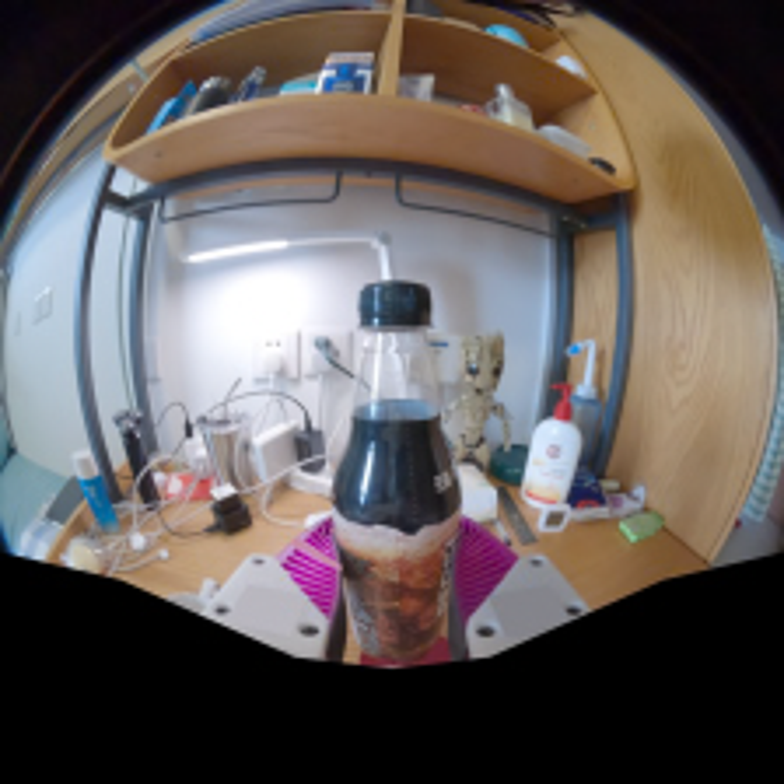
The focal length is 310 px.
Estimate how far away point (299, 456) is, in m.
0.47
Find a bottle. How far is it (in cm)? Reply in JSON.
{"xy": [397, 488], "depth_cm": 9.4}
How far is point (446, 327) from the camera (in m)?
0.57
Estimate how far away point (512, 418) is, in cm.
65.2
